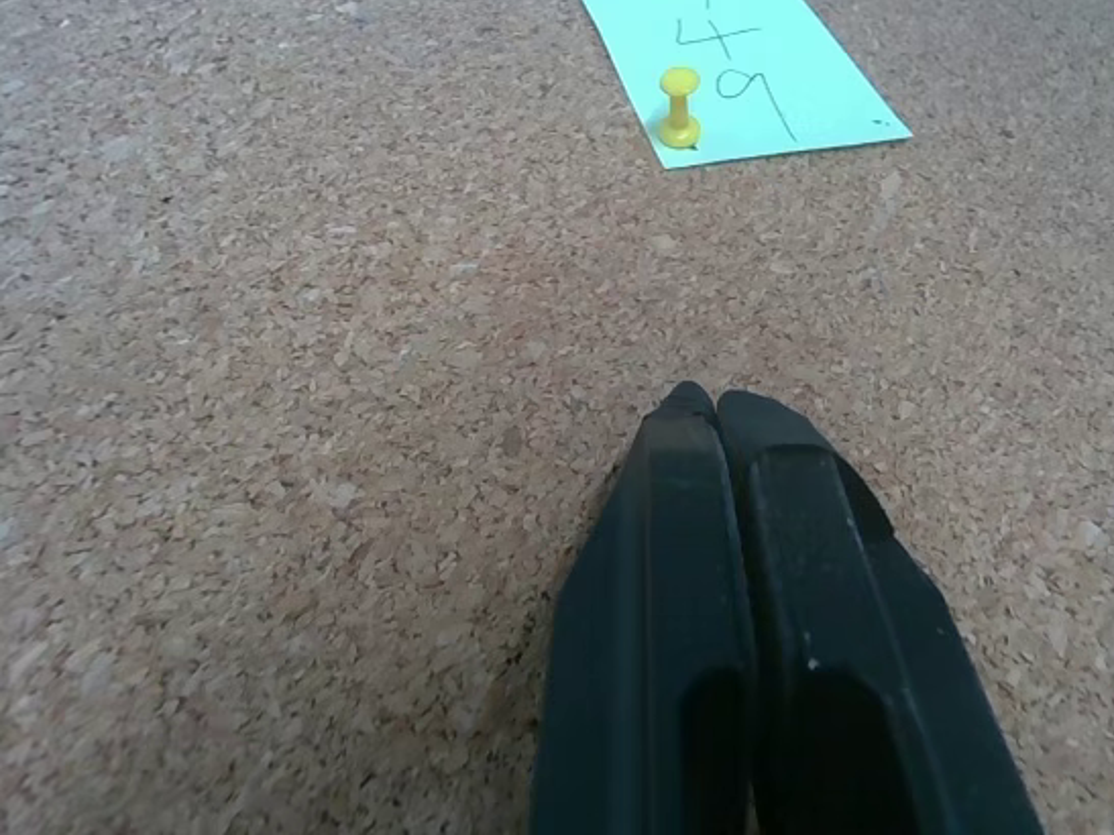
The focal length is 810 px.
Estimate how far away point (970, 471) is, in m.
0.110
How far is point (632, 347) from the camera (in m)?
0.115
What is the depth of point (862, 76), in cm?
16.8
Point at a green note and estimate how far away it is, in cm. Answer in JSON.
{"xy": [703, 1], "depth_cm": 17.7}
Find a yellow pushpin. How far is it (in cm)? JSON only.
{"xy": [681, 131], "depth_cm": 14.4}
